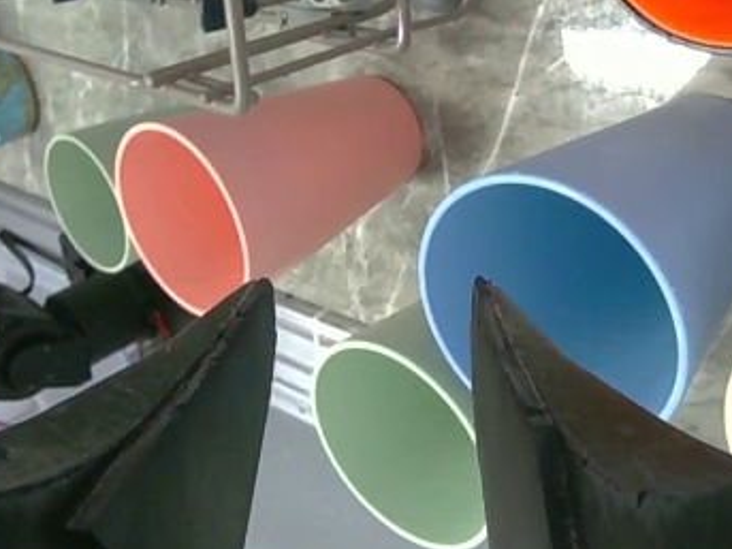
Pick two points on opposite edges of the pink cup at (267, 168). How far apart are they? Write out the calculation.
Actual size ≈ 14.4 cm
Edges: (132, 238), (406, 98)
Size in the image = sqrt((406 - 132)^2 + (238 - 98)^2) = 308 px
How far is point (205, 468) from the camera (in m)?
0.10
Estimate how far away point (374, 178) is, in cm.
38.7
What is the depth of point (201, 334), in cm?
11.5
